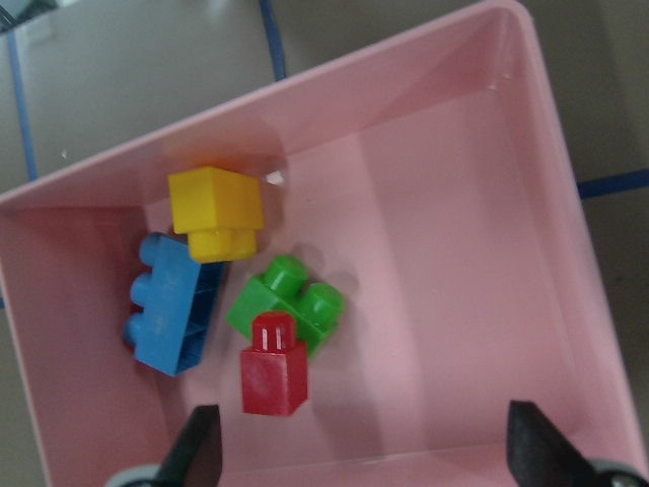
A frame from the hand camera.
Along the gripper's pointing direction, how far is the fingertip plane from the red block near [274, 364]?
0.113 m
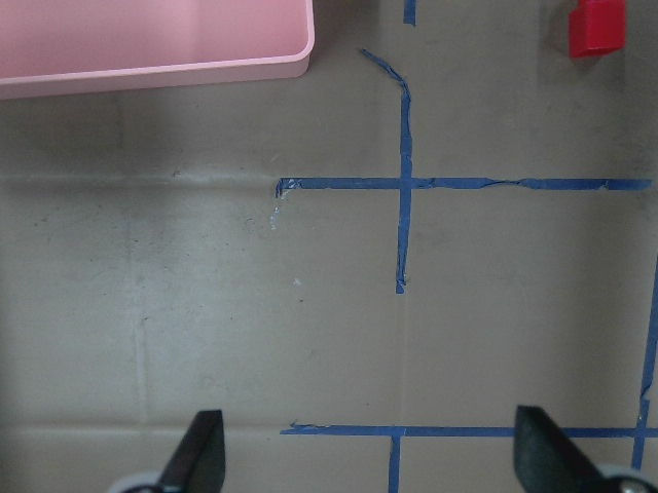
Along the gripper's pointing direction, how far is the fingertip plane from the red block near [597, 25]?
0.243 m
